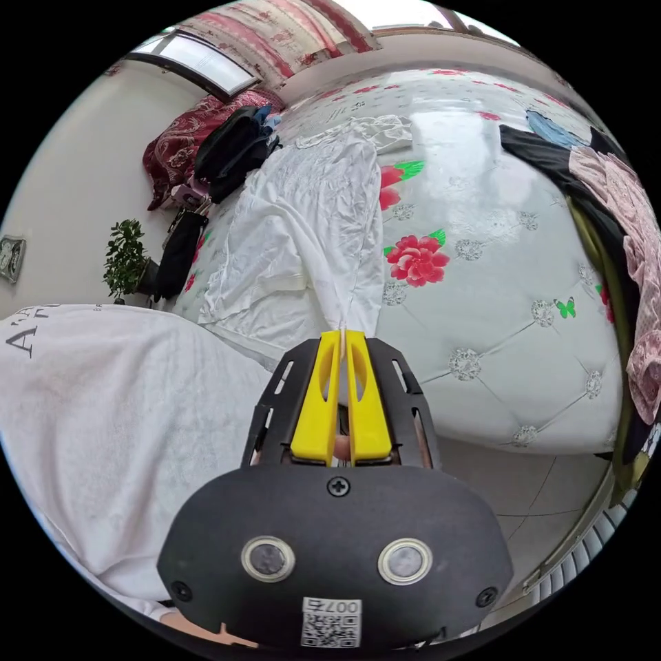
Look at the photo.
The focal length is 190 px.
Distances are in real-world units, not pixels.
- measured distance the spot at (x=418, y=216) to the spot at (x=416, y=219): 0.6 cm
- measured distance the spot at (x=447, y=233) to the spot at (x=483, y=255): 5.8 cm
- measured distance the spot at (x=420, y=180) to the spot at (x=482, y=259): 18.6 cm
- the spot at (x=447, y=233) z-depth: 21.4 cm
- the spot at (x=418, y=216) range from camera: 23.8 cm
- less depth (the spot at (x=416, y=219) vs the spot at (x=483, y=255)): the spot at (x=483, y=255)
